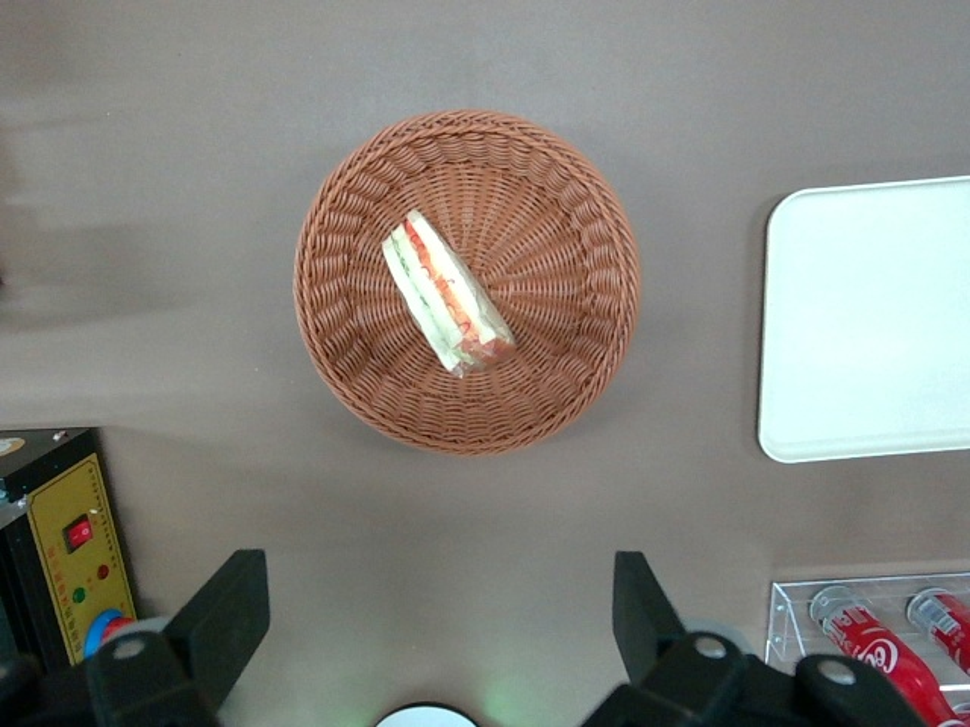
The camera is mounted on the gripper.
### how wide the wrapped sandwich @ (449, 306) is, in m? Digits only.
0.057

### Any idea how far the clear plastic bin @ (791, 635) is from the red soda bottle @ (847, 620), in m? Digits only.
0.076

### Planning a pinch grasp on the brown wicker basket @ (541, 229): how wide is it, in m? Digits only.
0.290

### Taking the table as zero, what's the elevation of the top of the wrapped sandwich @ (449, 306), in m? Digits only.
0.129

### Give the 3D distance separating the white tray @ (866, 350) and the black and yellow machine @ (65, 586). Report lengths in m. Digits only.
0.786

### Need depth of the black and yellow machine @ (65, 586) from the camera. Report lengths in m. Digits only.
0.537

